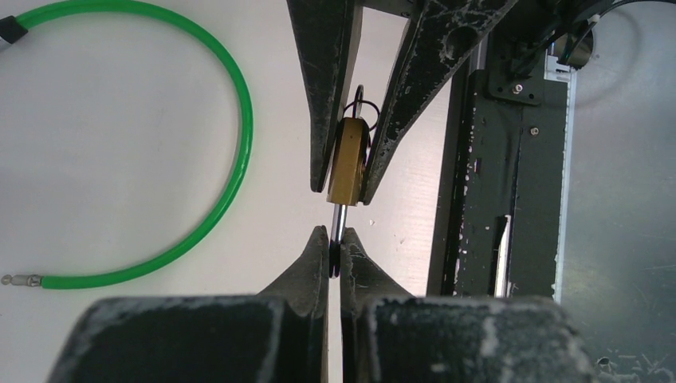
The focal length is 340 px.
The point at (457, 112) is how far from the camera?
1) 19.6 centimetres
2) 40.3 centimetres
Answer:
2
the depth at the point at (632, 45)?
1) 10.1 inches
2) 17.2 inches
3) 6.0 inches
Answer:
2
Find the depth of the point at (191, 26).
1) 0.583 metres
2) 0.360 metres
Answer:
2
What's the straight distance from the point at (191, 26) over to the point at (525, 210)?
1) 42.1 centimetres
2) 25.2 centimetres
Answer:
1
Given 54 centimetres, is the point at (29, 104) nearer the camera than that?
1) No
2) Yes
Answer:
2
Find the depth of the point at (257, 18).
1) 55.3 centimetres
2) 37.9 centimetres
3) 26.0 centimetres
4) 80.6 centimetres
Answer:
2
